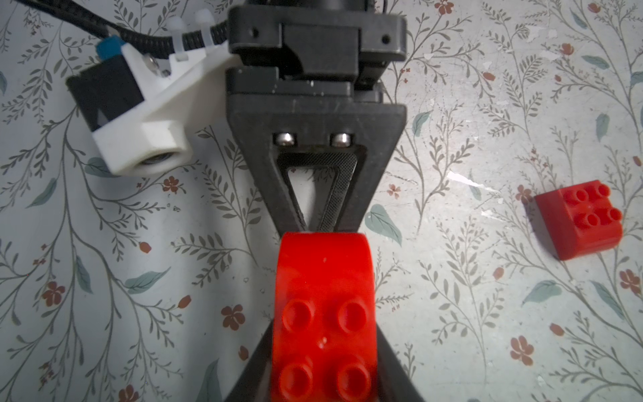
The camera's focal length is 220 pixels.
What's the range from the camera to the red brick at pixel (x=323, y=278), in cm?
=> Roughly 7.4 cm.
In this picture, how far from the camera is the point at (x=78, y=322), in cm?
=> Roughly 16.0 cm.
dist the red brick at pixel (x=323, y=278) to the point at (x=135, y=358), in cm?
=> Roughly 17.1 cm.
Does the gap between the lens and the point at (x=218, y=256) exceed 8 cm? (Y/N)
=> Y.
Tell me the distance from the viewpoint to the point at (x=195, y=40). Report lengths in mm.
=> Roughly 114 mm.
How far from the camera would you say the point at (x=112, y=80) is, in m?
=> Roughly 0.100 m.
